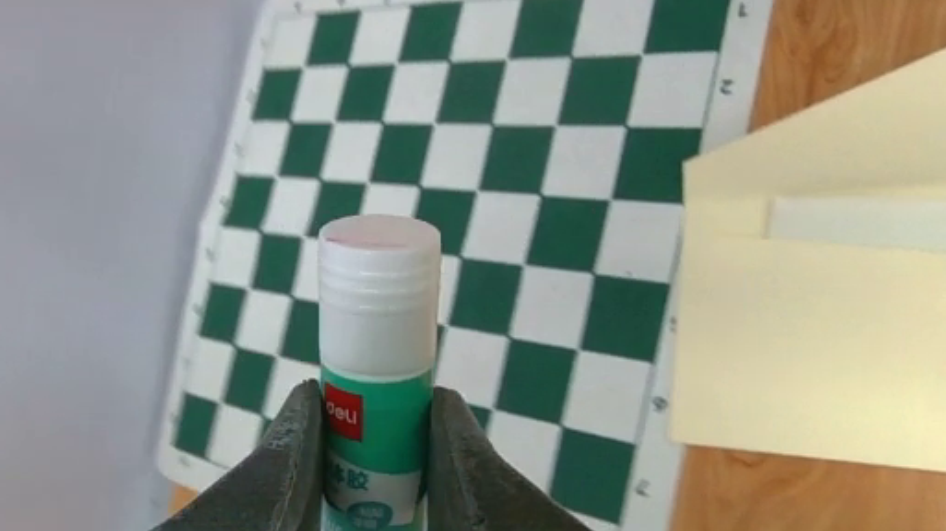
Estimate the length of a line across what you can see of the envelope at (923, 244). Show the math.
True size ≈ 15.3 cm
Edge pixels: (912, 468), (934, 55)
Size in the image = √((934 − 912)² + (468 − 55)²) = 414 px
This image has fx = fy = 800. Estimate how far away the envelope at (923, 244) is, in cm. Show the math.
Distance = focal length × true size ÷ size in the image = 800 × 15.3 ÷ 414 = 29.6 cm
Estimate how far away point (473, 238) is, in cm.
42.3
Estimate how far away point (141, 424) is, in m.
0.529
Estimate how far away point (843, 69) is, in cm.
33.8
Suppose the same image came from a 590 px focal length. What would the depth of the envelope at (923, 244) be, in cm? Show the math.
Distance = focal length × true size ÷ size in the image = 590 × 15.3 ÷ 414 = 21.8 cm
